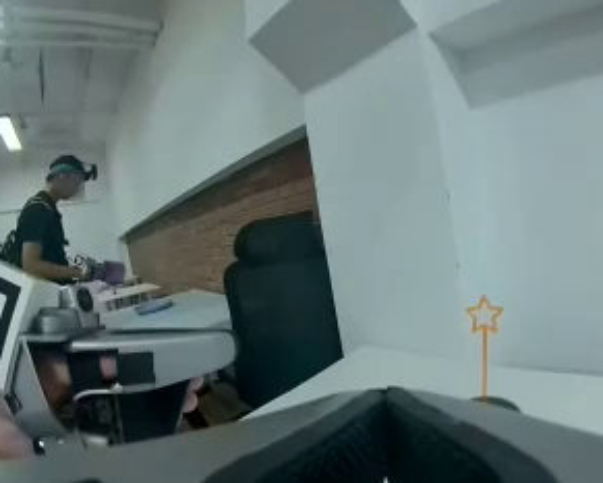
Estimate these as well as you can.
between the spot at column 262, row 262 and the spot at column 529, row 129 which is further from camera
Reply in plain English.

The spot at column 262, row 262 is further.

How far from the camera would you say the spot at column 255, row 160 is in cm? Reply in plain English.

It's about 139.2 centimeters away.

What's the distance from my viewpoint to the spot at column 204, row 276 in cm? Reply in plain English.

Depth: 228.6 centimeters.

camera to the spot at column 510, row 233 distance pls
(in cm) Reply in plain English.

Somewhere near 60.9 centimeters.

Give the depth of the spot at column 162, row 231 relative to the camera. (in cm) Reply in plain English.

It's about 304.0 centimeters away.

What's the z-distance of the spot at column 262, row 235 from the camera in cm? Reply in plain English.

That's 111.4 centimeters.

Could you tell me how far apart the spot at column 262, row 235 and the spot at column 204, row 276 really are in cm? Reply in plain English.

Just about 132.8 centimeters.

